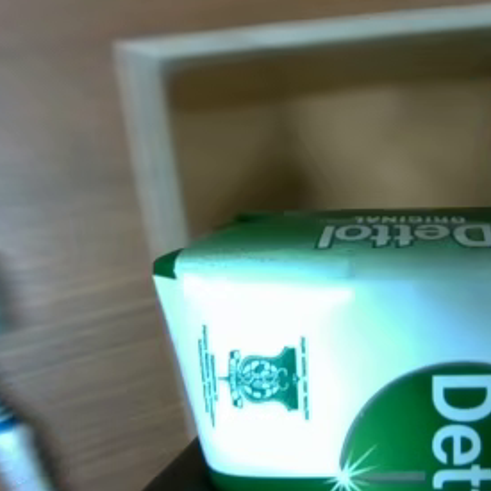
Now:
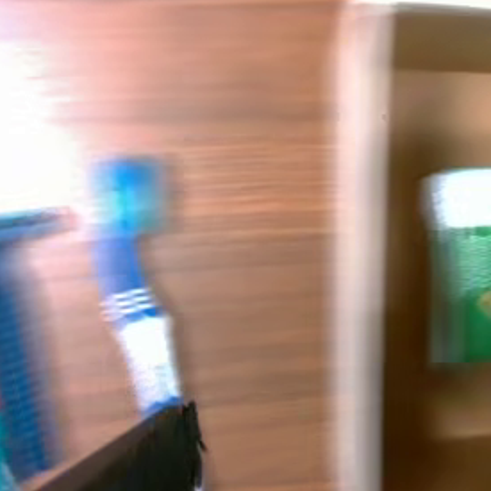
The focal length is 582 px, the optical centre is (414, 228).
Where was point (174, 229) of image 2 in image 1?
[11, 327]
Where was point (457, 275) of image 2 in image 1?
hidden
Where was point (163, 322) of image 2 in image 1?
[19, 434]
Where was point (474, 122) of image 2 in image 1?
[328, 149]
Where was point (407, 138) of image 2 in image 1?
[256, 177]
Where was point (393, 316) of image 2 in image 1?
hidden
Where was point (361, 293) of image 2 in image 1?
hidden
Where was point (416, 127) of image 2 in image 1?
[272, 163]
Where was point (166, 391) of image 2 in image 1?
out of view
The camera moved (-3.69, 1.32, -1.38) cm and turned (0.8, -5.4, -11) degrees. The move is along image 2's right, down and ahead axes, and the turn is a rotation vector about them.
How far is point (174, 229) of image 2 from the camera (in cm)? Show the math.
Same point in image 1: (11, 327)
Lens distortion: too large to triangulate
Depth ≈ 26.0 cm
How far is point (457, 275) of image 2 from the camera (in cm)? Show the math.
Same point in image 1: hidden, so can't triangulate
Depth ≈ 26.6 cm
